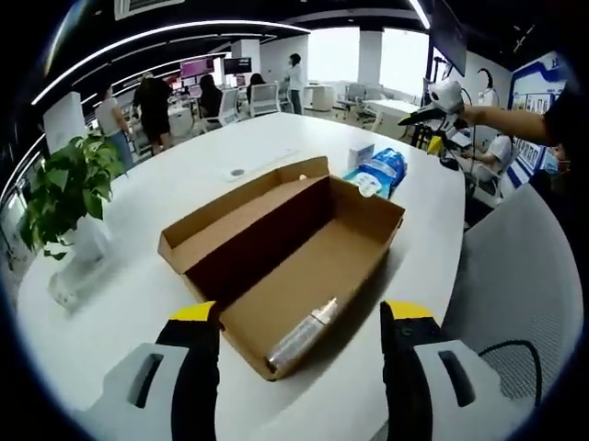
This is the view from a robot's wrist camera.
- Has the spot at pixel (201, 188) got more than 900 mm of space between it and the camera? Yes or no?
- No.
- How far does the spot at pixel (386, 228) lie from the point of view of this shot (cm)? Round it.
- 32 cm, roughly.
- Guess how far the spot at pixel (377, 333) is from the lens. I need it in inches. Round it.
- Roughly 9 in from the viewpoint.
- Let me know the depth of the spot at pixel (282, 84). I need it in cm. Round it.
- Looks like 309 cm.
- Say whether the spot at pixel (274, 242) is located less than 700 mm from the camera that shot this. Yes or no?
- Yes.
